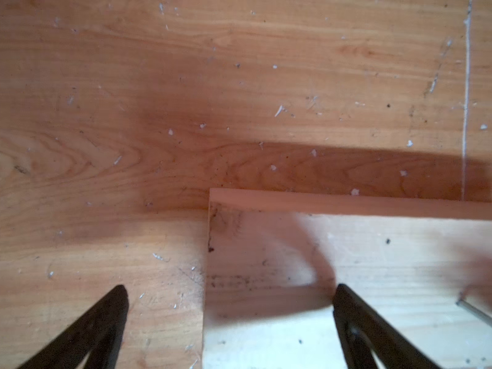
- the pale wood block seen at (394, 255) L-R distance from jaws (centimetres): right 7.4
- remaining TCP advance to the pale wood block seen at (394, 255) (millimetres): 7
